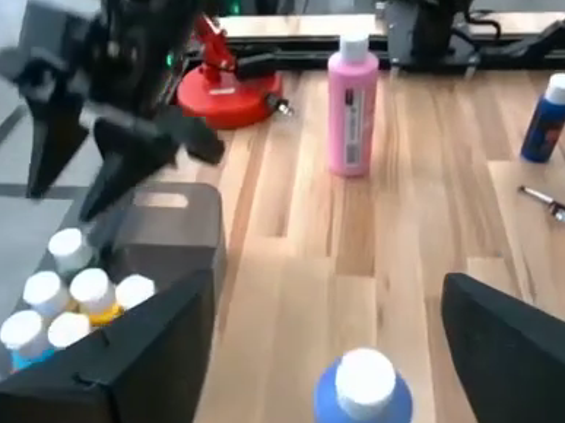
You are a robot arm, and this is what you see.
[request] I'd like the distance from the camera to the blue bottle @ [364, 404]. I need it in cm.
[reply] 21.1 centimetres
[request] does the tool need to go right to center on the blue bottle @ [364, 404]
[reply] yes
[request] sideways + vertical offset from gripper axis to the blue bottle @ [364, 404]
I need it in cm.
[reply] right: 2.2 centimetres, down: 9.4 centimetres
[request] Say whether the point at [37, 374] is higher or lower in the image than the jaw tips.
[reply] lower
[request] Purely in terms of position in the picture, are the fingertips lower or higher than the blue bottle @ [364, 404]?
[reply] higher
